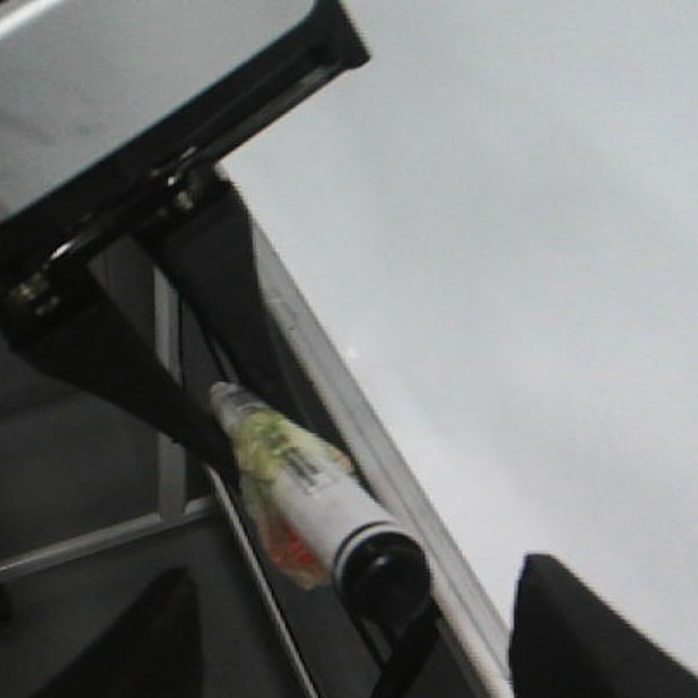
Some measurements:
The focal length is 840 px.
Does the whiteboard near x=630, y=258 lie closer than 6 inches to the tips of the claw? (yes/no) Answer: no
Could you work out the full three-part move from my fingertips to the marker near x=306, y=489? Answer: 0.4 inches left; 0.1 inches up; 1.4 inches forward
